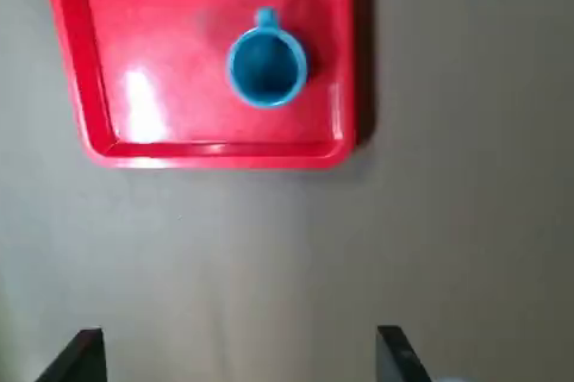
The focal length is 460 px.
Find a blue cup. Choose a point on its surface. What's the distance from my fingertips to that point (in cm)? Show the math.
Where the fingertips would meet: pixel (244, 331), depth ≈ 15.6 cm
Blue cup: pixel (266, 57), depth ≈ 49.3 cm
Forward = object depth - fingertip depth = 49.3 - 15.6 = 33.7 cm
Right of the fingertips ≈ 0.5 cm
Down from the fingertips ≈ -17.5 cm
Total distance = sqrt(forward^2 + right^2 + down^2) = sqrt(33.7^2 + 0.5^2 + (-17.5)^2) = 38.0 cm
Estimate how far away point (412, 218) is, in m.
0.522
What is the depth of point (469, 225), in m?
0.507
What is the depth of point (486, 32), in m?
0.442
